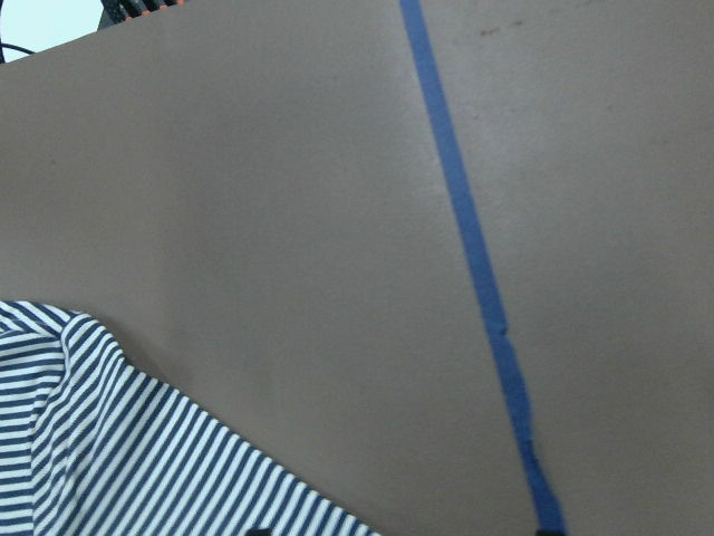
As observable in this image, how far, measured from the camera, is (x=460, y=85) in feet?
0.84

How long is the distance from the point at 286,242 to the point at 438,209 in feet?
0.25

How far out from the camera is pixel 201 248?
0.26m

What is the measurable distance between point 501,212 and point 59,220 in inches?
9.22

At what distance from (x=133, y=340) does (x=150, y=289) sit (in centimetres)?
2.6

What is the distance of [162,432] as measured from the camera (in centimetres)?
24.2

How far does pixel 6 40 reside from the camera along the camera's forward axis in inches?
18.24

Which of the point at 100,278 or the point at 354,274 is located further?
the point at 100,278

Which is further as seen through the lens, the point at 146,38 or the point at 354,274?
the point at 146,38

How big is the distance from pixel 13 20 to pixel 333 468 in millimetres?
498

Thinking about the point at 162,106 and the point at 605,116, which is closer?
the point at 605,116

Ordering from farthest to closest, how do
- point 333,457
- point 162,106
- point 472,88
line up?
point 162,106 → point 472,88 → point 333,457

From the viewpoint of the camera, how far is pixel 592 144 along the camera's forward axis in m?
0.24

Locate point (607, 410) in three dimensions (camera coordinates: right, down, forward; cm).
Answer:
(10.1, 5.8, 20.9)

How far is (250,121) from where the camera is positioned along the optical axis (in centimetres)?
27.4

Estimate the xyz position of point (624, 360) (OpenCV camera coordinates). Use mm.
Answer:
(110, 39, 212)

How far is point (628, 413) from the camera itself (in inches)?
8.18

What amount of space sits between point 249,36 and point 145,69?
0.06 metres

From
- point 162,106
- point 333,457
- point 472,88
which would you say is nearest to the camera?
point 333,457

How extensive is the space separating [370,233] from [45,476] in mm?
192

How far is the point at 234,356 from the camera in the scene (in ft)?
0.81

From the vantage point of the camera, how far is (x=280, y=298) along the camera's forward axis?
0.25m

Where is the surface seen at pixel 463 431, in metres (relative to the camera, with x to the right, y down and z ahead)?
(0.045, 0.070, 0.219)
